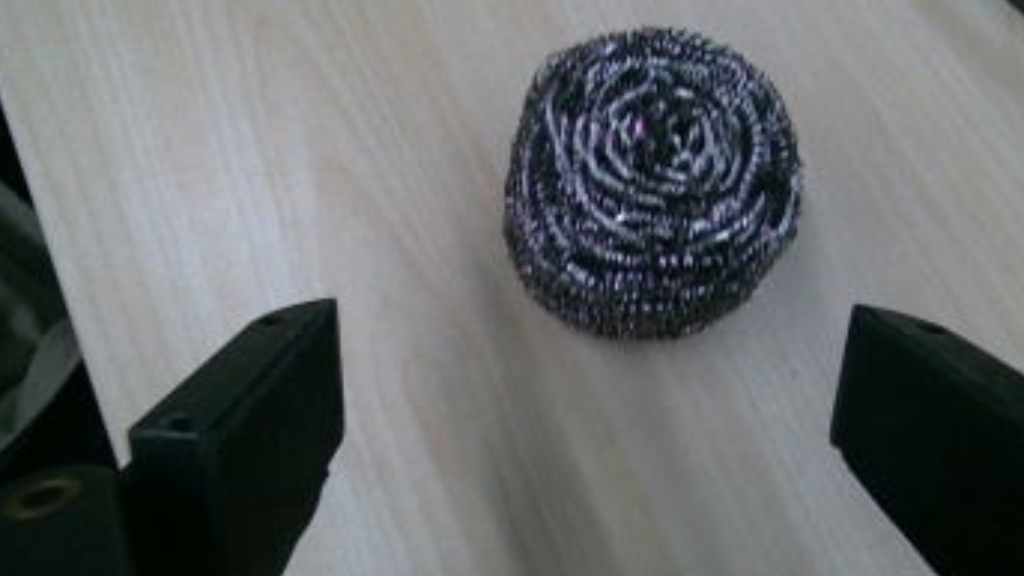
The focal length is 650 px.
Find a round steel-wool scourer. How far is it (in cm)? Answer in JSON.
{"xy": [655, 174], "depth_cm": 11.5}
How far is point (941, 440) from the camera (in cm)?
7.6
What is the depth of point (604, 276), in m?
0.117
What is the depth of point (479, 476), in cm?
14.4
